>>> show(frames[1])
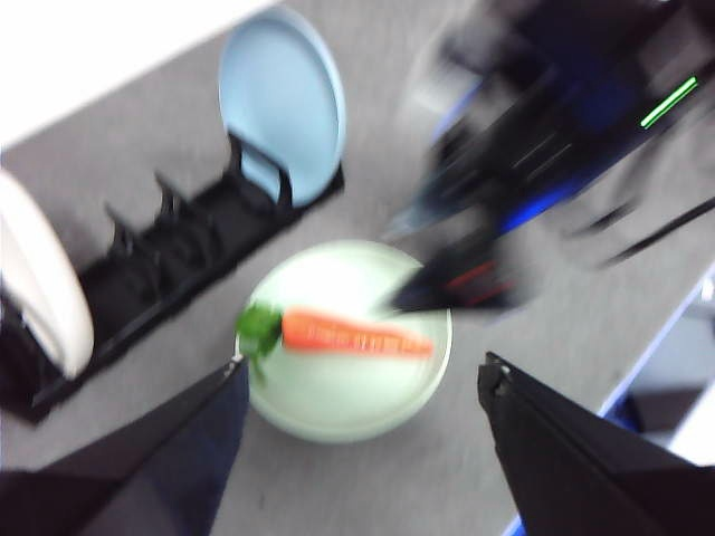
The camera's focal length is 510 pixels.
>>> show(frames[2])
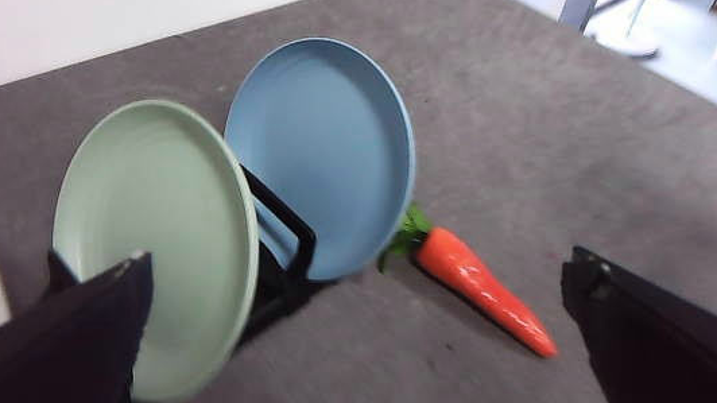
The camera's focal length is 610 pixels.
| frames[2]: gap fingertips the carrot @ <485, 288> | 43.2 cm |
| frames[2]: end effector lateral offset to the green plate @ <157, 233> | Left: 15.3 cm |
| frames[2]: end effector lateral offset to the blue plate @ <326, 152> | Left: 3.0 cm |
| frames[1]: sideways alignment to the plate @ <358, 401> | Left: 0.7 cm |
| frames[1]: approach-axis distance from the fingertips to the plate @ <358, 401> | 27.0 cm |
